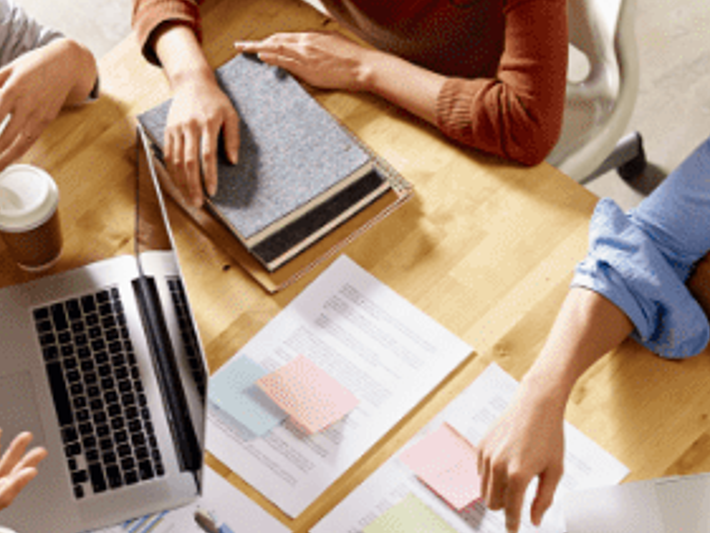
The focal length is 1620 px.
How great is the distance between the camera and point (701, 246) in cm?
199

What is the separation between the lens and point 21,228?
1.99 metres

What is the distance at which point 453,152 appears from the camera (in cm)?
217

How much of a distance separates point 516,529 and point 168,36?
2.81 ft

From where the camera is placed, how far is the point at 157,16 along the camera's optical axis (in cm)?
227

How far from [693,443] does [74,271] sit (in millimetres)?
796

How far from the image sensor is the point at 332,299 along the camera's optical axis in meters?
2.04

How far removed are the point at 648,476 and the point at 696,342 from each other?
0.18m

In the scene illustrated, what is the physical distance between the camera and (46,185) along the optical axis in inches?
79.0

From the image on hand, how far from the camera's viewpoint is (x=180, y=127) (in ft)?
6.92

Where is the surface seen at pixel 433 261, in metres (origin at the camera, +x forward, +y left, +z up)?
(2.07, -0.10, 0.01)

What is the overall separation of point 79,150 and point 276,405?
1.65ft

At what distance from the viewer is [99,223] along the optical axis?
213cm

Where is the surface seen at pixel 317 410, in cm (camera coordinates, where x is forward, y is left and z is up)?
(194, 5, -17)

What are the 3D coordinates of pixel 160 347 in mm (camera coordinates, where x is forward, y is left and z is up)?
(1998, 242, -100)

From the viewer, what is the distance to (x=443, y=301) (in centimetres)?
204
